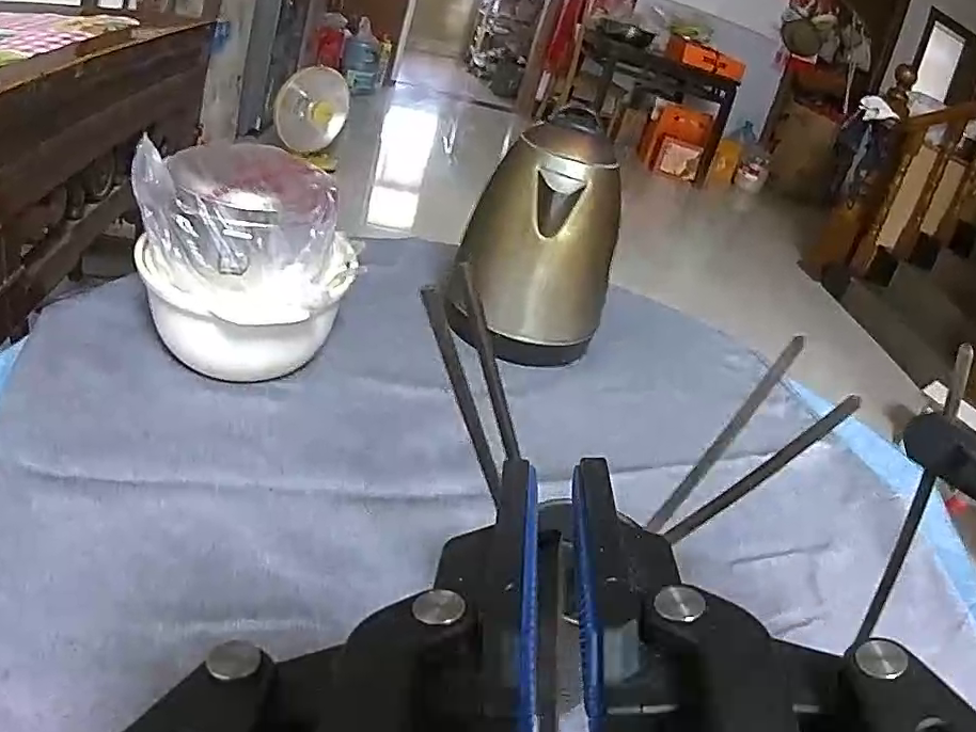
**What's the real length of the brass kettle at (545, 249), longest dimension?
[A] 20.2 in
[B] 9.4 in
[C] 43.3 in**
[B]

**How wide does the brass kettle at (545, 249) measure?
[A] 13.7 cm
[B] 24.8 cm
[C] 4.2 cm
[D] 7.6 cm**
[A]

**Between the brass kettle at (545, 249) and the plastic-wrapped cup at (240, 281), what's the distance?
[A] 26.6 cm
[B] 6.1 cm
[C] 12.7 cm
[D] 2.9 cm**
[A]

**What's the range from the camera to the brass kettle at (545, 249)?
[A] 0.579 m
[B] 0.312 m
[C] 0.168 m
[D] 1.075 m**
[A]

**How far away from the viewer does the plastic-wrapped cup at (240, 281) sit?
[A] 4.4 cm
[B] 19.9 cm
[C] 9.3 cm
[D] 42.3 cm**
[D]

